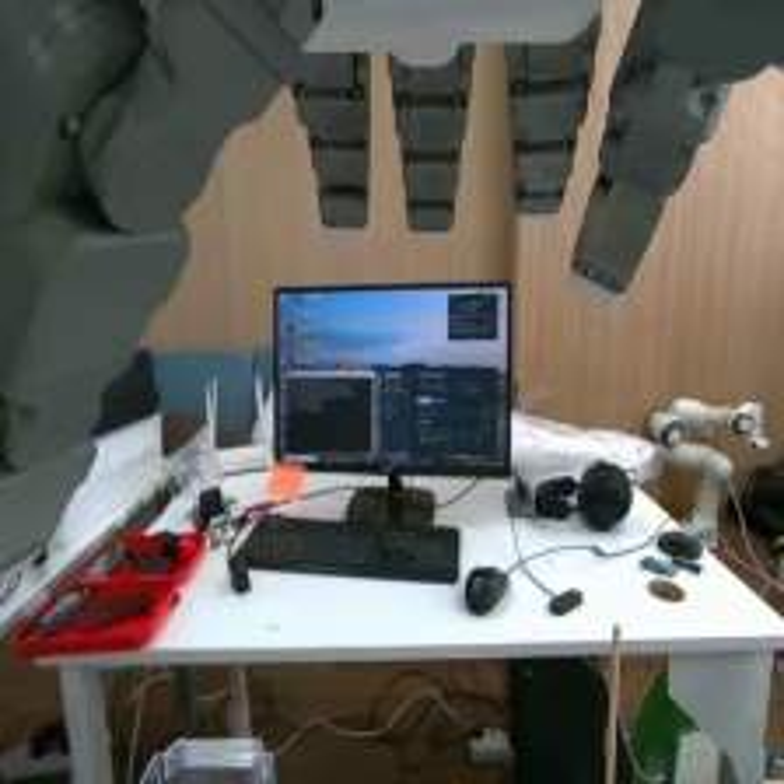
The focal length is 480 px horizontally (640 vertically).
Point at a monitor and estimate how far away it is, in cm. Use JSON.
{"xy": [397, 383], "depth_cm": 108.2}
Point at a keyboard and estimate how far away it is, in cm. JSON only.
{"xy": [306, 544], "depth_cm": 97.5}
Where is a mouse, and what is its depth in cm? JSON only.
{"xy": [484, 586], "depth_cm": 80.5}
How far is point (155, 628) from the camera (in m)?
0.749
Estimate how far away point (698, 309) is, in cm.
264.3
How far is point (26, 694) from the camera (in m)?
1.813
